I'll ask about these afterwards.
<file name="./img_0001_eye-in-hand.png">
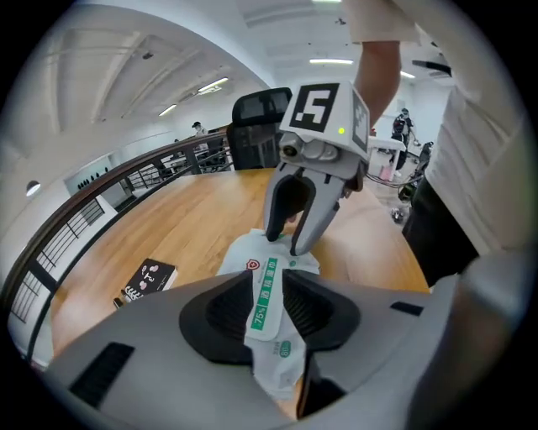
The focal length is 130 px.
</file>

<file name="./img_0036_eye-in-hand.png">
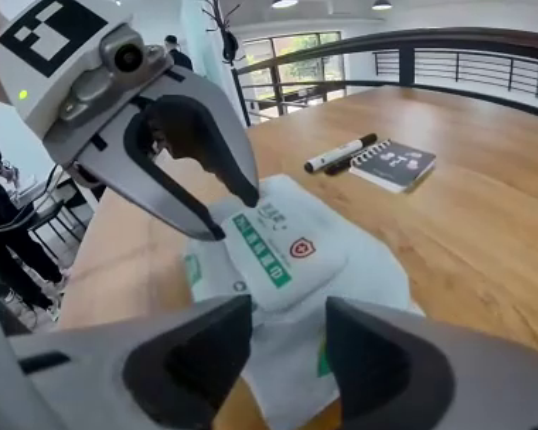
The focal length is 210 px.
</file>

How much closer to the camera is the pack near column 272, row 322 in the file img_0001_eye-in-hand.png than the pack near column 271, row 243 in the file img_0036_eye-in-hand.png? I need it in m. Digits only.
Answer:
0.055
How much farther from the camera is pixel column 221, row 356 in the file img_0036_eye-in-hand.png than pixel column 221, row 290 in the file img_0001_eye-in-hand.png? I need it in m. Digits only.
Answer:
0.021
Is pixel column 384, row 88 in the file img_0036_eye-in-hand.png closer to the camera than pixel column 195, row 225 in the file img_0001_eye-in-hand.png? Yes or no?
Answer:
no
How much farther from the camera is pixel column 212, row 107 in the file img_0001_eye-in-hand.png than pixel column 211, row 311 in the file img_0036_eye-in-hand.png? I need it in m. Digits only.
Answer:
4.086
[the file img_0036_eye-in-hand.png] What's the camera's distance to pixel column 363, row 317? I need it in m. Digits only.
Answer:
0.085
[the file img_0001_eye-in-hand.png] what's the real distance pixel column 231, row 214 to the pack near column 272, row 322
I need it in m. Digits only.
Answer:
0.259
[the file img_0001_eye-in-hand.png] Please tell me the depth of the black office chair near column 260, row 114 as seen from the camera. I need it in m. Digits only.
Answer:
0.568
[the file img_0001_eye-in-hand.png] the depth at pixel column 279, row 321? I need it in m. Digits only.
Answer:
0.099
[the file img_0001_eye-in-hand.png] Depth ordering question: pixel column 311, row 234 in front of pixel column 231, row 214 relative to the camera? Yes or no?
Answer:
yes
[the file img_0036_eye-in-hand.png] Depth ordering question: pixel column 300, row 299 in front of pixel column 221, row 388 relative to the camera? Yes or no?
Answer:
no
